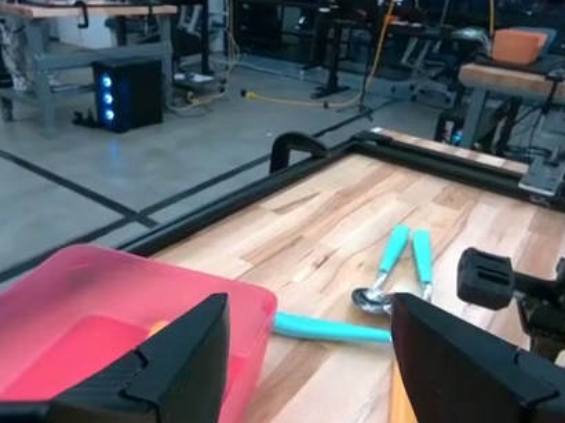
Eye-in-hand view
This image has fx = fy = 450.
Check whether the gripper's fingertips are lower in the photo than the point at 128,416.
no
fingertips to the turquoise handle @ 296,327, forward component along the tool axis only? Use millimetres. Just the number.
242
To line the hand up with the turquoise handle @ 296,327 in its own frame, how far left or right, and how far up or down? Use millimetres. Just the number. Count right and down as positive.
(13, 152)
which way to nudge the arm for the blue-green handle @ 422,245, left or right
right
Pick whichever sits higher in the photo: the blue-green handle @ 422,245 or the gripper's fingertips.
the blue-green handle @ 422,245
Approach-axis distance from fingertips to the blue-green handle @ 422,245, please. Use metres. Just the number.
0.388
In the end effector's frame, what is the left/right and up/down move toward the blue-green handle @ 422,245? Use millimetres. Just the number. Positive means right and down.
(167, 133)
